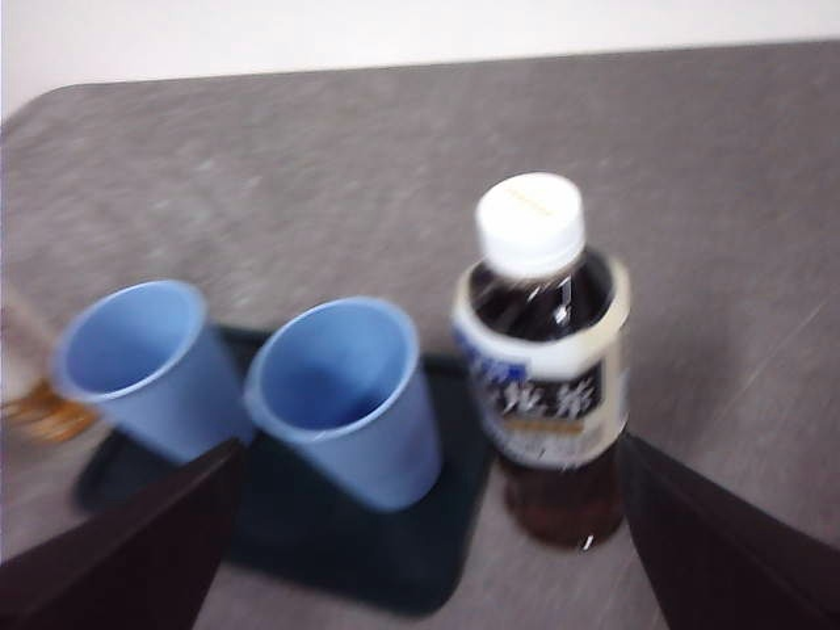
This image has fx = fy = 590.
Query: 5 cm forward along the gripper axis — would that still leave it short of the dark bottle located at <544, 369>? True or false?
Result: true
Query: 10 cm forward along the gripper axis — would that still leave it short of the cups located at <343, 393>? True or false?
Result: true
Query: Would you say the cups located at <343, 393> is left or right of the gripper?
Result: left
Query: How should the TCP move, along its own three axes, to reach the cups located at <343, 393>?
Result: left 5.1 cm / down 9.5 cm / forward 19.8 cm
